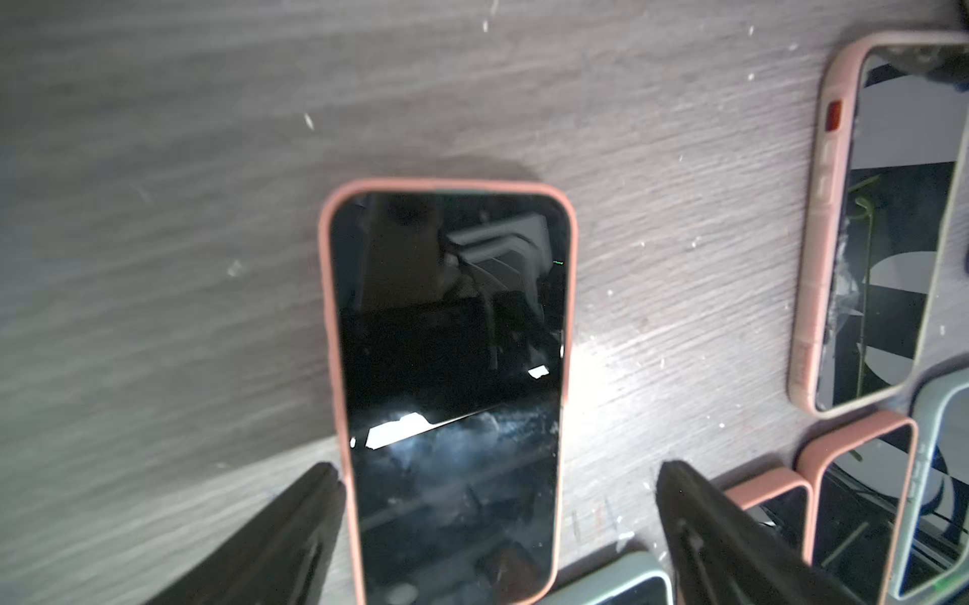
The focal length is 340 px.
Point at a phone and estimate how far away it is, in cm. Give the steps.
Location: (451, 367)
Endpoints: (332, 391), (569, 391)
Size in pixels = 569 - 332 = 237 px
Actual size ≈ 7.6 cm
Distance = focal length * actual size / size in pixels = 340 * 7.6 / 237 = 10.9 cm
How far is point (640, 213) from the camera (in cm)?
11.7
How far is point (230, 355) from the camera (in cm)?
9.3
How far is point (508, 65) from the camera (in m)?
0.095
